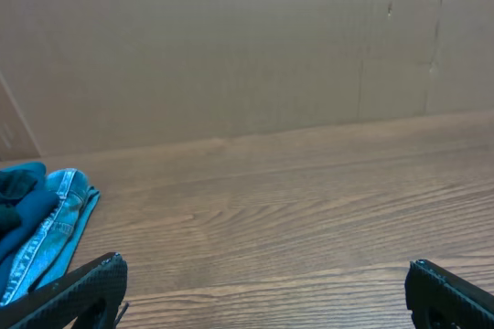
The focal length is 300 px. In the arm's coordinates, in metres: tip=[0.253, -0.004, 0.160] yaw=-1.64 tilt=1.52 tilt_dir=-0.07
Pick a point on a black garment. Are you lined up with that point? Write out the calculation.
Black garment: at (3, 187)
Going straight down, the gripper lands: below the picture
Offset right in the picture: about -0.295 m
Offset up in the picture: about 0.202 m
Picture right, in the arm's axes = (cos(yaw), sin(yaw)) = (cos(-1.64), sin(-1.64)) = (-0.069, -0.998)
Picture up, in the arm's axes = (-sin(yaw), cos(yaw)) = (0.998, -0.069)
Move = offset right * picture right + offset up * picture up = -0.295 * (-0.069, -0.998) + 0.202 * (0.998, -0.069) = (0.222, 0.280) m
Target = tip + move = (0.253, -0.004) + (0.222, 0.280) = (0.475, 0.276) m
Length of the move = sqrt(0.222^2 + 0.280^2) = 0.357 m
Lined up (within 0.02 m)? 0.357 >= 0.02, so no
